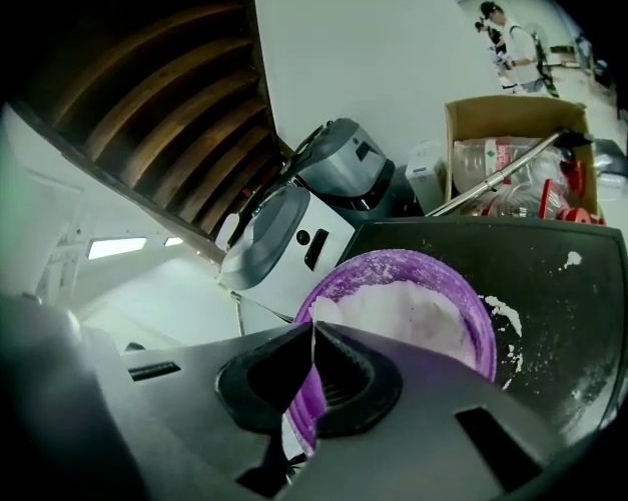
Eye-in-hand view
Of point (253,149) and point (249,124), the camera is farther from point (253,149).
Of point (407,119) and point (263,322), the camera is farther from point (263,322).
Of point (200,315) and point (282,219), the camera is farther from point (200,315).
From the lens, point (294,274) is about 510 millimetres away.
